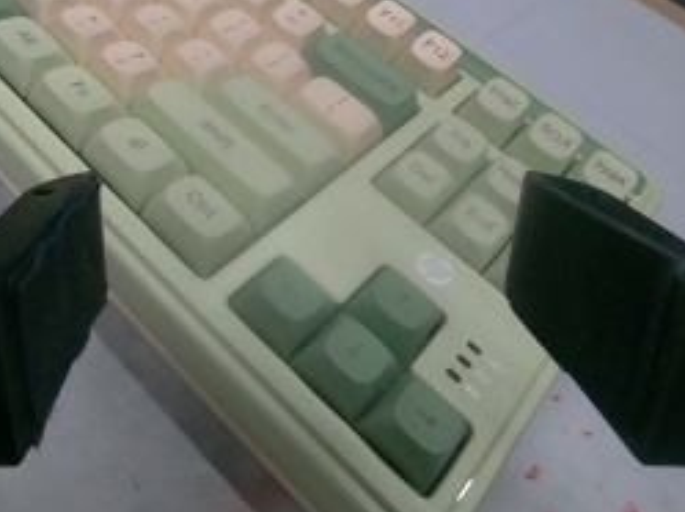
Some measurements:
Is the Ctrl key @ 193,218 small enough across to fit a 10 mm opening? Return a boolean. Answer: False
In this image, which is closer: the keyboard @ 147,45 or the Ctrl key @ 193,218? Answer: I'd say the Ctrl key.
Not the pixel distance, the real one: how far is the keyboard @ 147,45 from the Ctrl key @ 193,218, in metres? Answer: It comes to 0.065 m.
